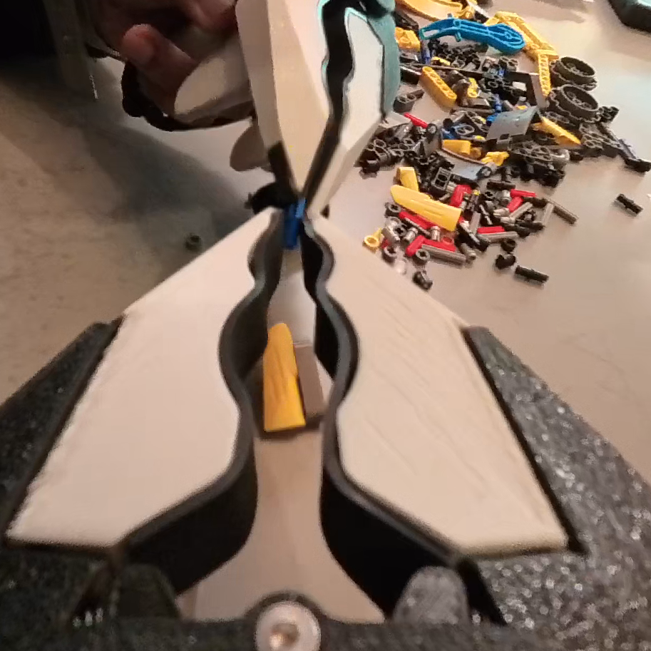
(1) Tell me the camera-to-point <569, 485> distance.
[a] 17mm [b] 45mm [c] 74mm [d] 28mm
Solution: c
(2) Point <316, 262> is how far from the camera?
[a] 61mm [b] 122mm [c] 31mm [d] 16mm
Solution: b
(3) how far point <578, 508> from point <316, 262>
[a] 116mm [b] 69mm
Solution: b
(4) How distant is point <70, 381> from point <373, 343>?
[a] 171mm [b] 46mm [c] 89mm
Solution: b
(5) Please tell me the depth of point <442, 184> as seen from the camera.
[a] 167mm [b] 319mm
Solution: b
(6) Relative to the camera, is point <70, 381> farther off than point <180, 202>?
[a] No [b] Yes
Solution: a
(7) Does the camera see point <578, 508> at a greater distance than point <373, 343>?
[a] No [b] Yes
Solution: a
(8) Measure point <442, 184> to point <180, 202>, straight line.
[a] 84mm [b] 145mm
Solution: b
